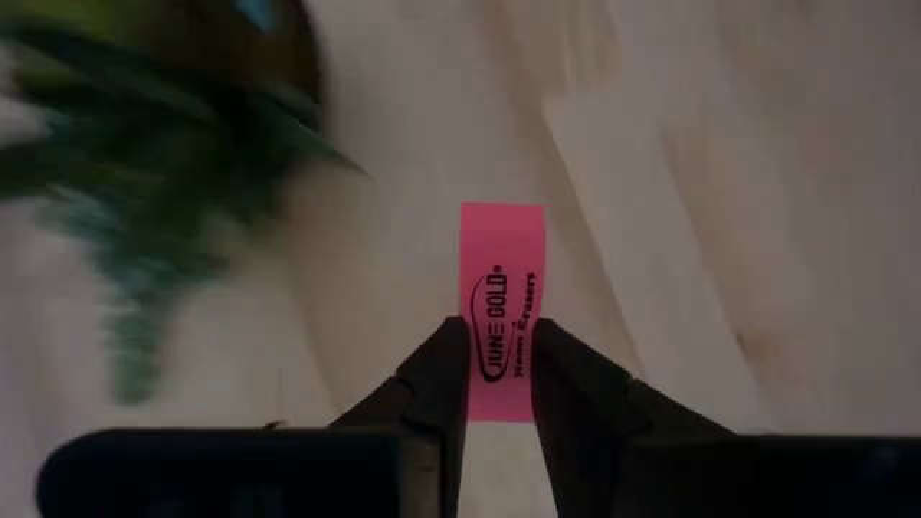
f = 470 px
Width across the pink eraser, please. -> 17 mm
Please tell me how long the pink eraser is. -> 51 mm
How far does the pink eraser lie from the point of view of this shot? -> 105 mm
